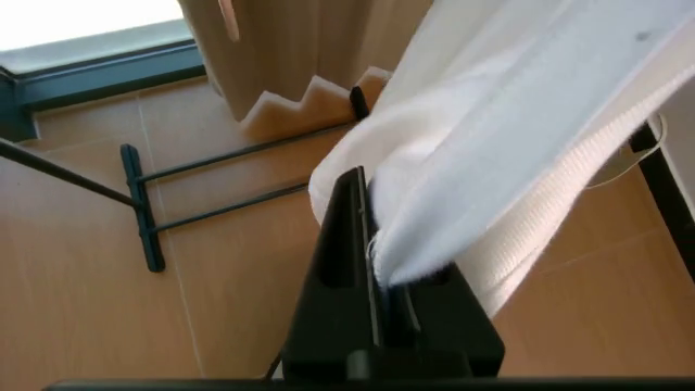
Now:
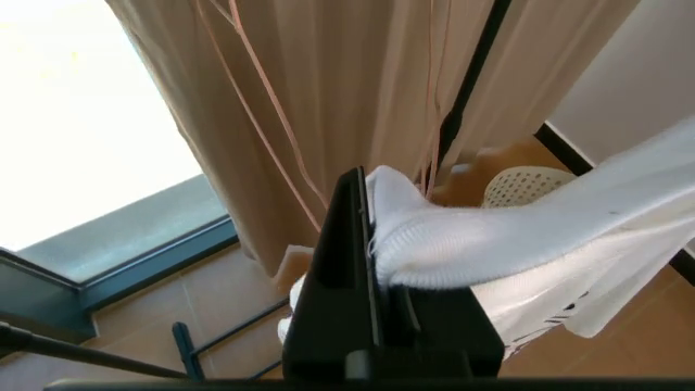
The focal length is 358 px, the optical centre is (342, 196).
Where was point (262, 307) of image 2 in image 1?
[222, 150]
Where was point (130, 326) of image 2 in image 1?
[76, 137]
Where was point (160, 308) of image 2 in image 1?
[110, 126]
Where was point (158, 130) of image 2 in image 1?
out of view
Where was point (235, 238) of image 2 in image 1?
[201, 69]
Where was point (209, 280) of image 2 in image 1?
[168, 109]
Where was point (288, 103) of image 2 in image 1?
out of view
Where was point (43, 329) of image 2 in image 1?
out of view
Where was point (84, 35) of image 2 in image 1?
out of view
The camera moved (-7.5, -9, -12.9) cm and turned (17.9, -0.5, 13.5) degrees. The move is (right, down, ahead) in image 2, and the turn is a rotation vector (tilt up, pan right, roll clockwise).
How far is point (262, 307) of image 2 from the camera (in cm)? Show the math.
Same point in image 1: (222, 150)
Lens distortion: small
With the camera's turn undone = (222, 150) rotated by (-17.9, 0.5, -13.5) degrees = (229, 292)
Parallax in x = 229 - 262 = -33 px
Pixels from centre = 229 - 342 = -113 px
Depth = (focal length × move right - pixels from centre × move ahead) / parallax = (358 × (-7.5) - (-113) × (-12.9)) / (-33) = (-2685 - 1457.7) / (-33) = -4142.7 / (-33) = 125.5 cm
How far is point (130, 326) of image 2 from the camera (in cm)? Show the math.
Same point in image 1: (76, 137)
Lens distortion: small
With the camera's turn undone = (76, 137) rotated by (-17.9, 0.5, -13.5) degrees = (81, 314)
Parallax in x = 81 - 130 = -49 px
Pixels from centre = 81 - 342 = -261 px
Depth = (focal length × move right - pixels from centre × move ahead) / parallax = (358 × (-7.5) - (-261) × (-12.9)) / (-49) = (-2685 - 3366.9) / (-49) = -6051.9 / (-49) = 123.5 cm
